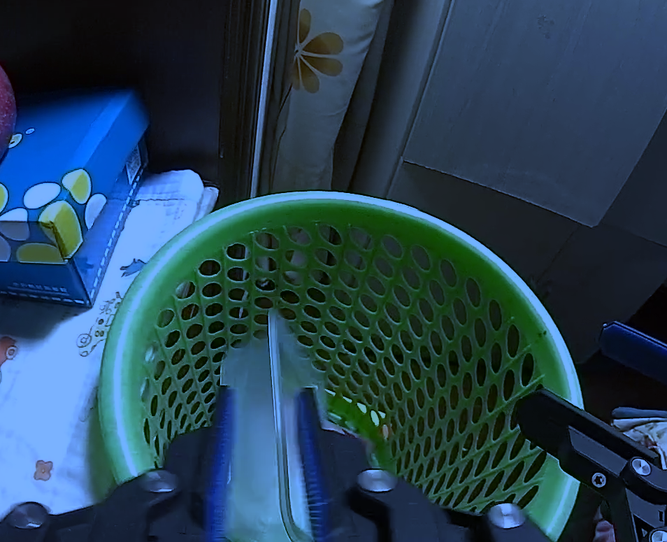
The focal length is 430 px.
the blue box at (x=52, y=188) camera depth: 0.196 m
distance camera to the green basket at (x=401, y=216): 0.298 m
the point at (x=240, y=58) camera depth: 0.292 m
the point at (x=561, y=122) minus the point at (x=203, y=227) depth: 0.266 m
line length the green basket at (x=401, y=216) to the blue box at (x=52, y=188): 0.224 m
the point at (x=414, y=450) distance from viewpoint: 0.371 m
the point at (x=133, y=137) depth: 0.274 m
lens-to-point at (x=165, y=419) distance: 0.237 m
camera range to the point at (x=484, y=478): 0.265 m
